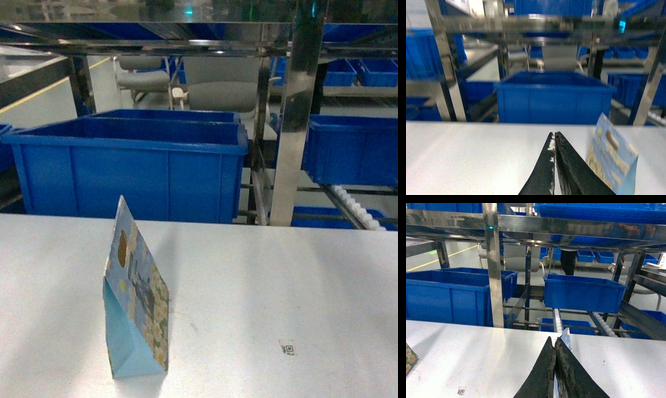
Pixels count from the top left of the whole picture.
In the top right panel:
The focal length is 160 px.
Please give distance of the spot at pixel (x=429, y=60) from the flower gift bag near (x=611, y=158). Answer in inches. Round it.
Best guess: 27 in.

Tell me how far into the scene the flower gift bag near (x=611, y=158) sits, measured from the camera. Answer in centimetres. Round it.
Estimated at 32 cm.

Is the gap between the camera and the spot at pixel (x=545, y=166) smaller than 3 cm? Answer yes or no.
No

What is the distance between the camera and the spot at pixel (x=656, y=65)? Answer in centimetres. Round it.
The depth is 49 cm.

